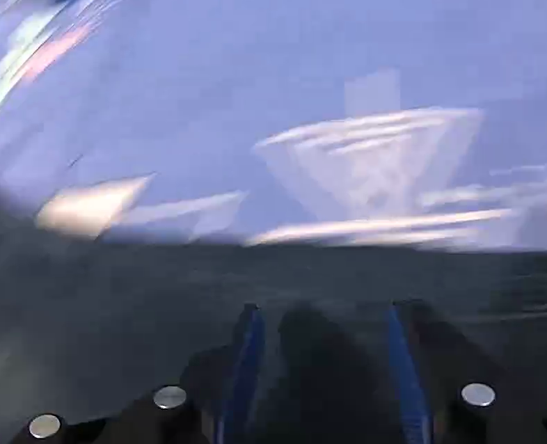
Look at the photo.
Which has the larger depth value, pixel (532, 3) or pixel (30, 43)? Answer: pixel (30, 43)
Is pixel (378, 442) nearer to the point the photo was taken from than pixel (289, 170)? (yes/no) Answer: Yes.
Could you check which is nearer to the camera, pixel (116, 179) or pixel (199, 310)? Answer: pixel (199, 310)
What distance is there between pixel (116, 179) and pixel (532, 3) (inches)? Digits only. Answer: 10.2
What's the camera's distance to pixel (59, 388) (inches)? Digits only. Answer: 6.7
